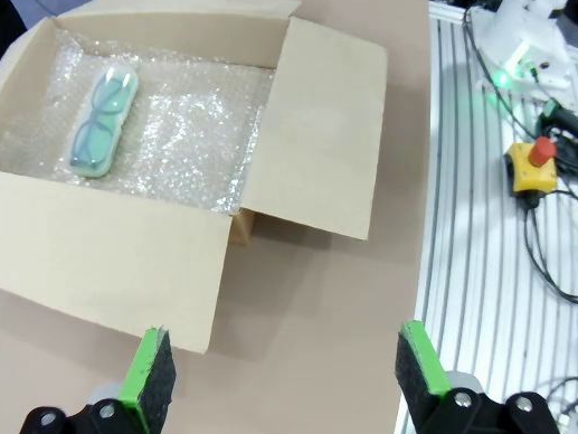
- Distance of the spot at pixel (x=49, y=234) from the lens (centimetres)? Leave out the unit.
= 36.8
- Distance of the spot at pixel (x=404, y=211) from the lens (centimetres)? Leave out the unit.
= 46.4
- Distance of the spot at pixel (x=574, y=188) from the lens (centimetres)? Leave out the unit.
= 64.1
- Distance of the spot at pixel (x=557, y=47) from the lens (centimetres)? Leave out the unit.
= 65.8
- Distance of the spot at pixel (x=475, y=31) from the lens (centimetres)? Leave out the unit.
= 77.0
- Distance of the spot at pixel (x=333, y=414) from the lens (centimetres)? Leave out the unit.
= 38.4
